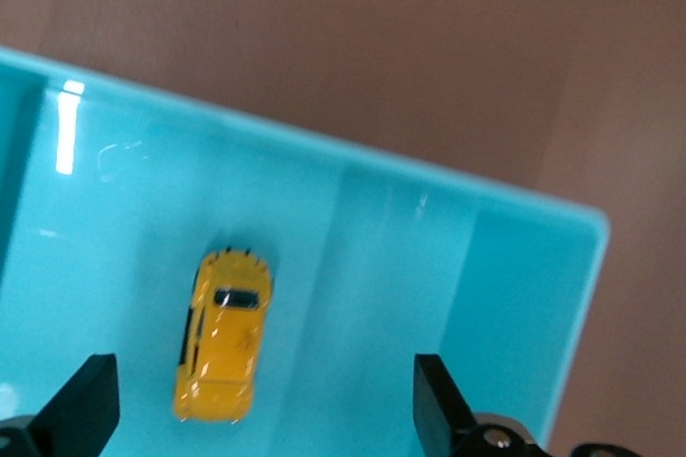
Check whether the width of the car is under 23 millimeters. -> No.
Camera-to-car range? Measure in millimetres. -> The camera is 279 millimeters from the car.
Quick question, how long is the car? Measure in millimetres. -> Roughly 99 millimeters at its longest.
